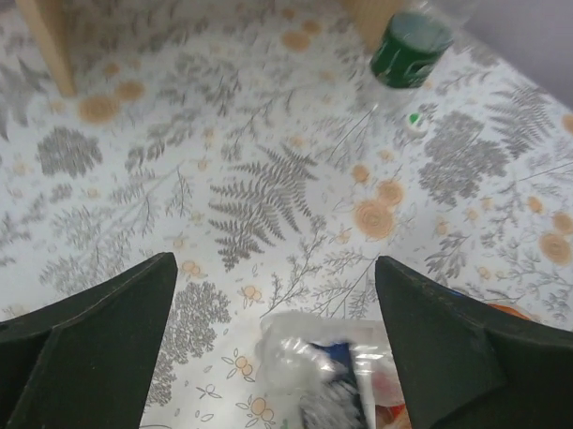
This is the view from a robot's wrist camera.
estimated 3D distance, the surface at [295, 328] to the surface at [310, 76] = 31 cm
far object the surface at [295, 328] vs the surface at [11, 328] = the surface at [295, 328]
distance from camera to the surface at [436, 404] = 9 cm
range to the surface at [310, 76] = 46 cm
